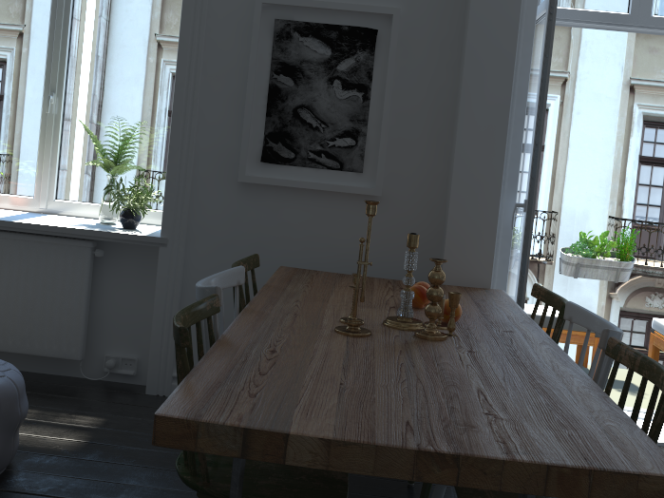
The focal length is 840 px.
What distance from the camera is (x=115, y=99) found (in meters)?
4.48

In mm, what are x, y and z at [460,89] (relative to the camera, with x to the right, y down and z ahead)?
(584, -725, 3774)

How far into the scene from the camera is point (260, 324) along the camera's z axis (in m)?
2.55

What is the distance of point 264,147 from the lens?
13.1ft

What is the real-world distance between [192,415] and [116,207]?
2755 millimetres

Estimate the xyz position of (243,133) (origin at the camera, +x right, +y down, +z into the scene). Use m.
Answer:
(-0.42, -0.55, 3.95)

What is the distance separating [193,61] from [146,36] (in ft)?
2.16

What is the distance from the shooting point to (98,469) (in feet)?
10.4

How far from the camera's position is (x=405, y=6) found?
388cm

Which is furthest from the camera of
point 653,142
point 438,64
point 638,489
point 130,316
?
point 653,142

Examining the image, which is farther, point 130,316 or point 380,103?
point 130,316

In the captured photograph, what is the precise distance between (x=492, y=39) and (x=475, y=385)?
6.71ft

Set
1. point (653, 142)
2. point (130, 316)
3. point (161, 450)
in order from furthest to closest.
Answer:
point (653, 142) → point (130, 316) → point (161, 450)

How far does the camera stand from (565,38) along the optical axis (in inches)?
469

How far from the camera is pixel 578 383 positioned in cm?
223

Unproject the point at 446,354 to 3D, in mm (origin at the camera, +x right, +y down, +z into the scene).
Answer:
(328, 300, 2427)

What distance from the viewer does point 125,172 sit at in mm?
4372

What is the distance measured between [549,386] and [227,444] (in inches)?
36.7

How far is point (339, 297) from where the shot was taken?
318cm

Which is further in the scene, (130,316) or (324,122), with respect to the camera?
(130,316)

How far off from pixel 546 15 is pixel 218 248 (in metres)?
1.88

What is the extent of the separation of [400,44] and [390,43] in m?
0.06

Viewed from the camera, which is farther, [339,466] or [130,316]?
[130,316]
